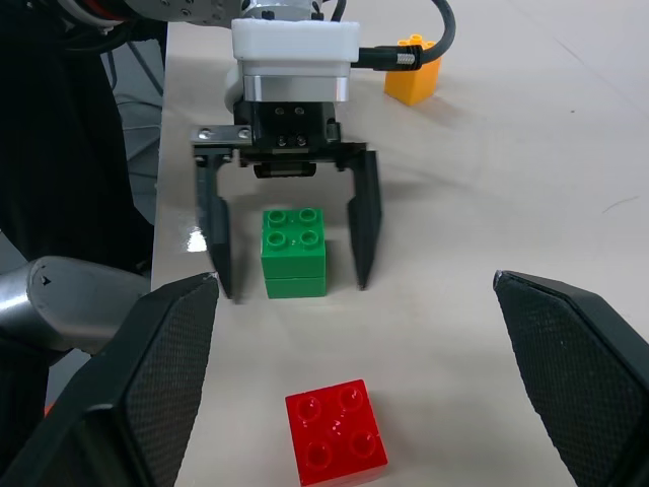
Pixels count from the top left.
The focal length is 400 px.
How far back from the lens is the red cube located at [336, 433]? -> 13.6 centimetres
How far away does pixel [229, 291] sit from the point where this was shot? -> 20.9 centimetres
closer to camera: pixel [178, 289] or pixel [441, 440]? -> pixel [178, 289]
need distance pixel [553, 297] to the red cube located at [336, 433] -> 8.9 centimetres
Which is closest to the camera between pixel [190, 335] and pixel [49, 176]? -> pixel [190, 335]
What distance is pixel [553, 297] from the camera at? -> 7.8 centimetres
